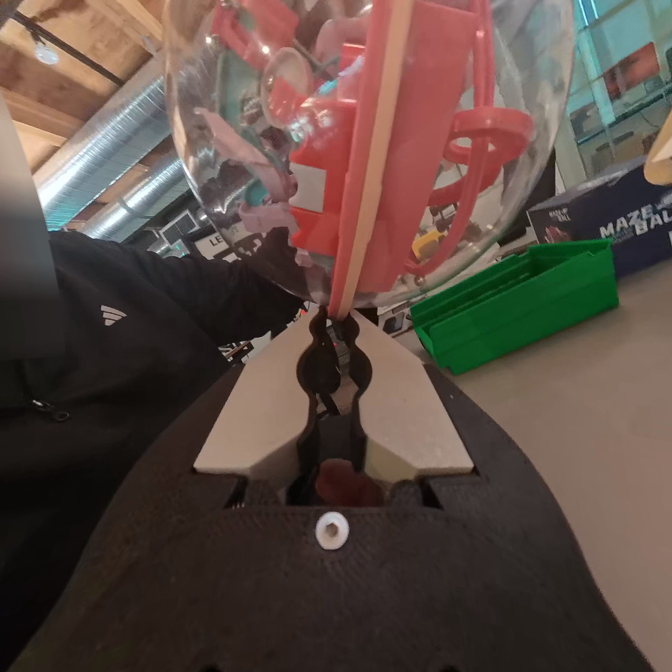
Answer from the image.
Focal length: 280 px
straight-line distance the small steel ball at (419, 280) to the green bin at (527, 309):
42 cm.
the green bin at (527, 309) vs the small steel ball at (419, 280) nearer camera:
The small steel ball.
the spot at pixel (52, 504) z distance from camera:
23 cm.
distance from the spot at pixel (628, 4) to the spot at pixel (500, 130):
649 cm.
distance from camera to the spot at pixel (654, 640):
15 cm.
the spot at pixel (628, 4) farther than the spot at pixel (294, 87) by:
348 cm.
viewer distance to the spot at pixel (610, 254):
41 cm.
shallower of the spot at pixel (585, 14) and the spot at pixel (500, 130):
The spot at pixel (500, 130).
